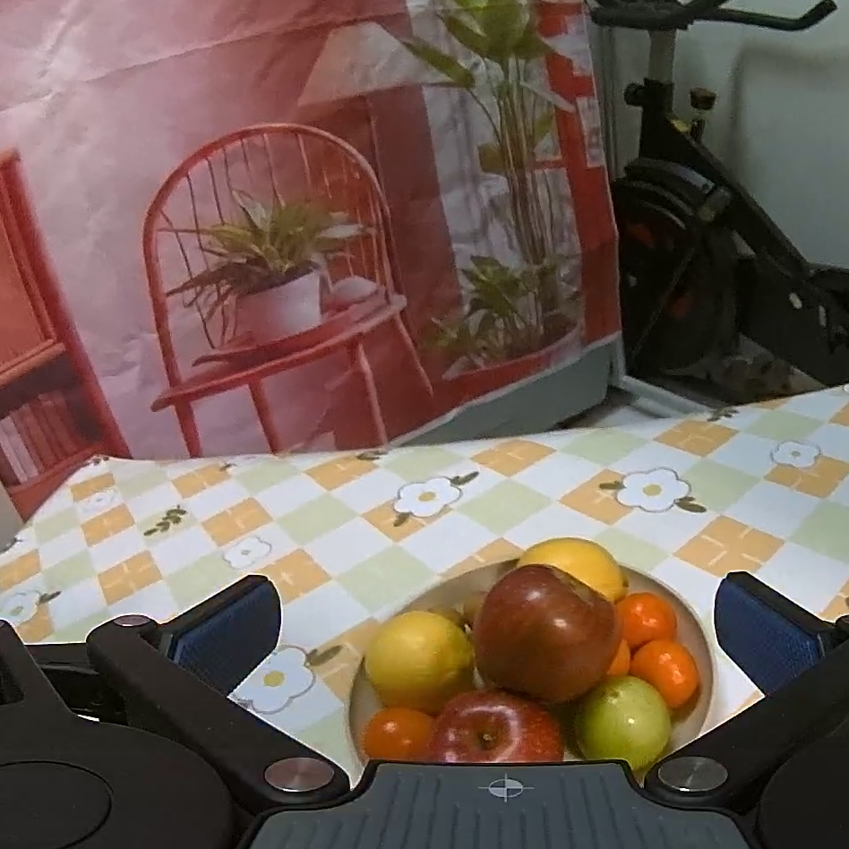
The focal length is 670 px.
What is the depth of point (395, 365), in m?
1.16
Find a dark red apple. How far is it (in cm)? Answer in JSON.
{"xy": [548, 632], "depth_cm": 26.9}
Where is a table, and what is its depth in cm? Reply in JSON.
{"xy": [795, 512], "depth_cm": 43.4}
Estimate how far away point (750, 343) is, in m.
1.47
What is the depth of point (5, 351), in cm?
74.3
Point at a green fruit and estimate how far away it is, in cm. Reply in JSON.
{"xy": [622, 717], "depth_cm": 27.2}
